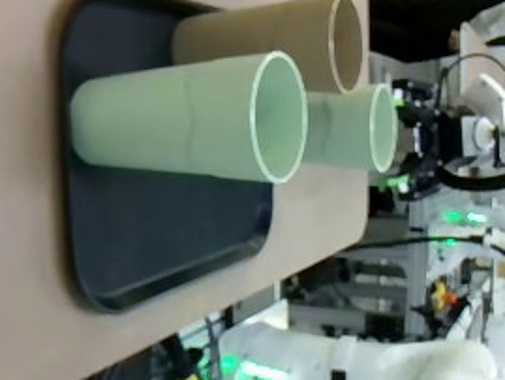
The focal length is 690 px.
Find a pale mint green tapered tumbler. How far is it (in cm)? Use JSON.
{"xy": [216, 117], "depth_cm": 41.8}
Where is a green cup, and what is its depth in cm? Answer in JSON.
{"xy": [353, 126], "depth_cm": 62.8}
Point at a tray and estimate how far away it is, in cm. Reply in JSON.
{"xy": [149, 234], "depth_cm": 59.5}
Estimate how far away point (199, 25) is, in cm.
57.7
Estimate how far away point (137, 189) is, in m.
0.574
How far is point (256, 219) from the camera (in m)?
0.778
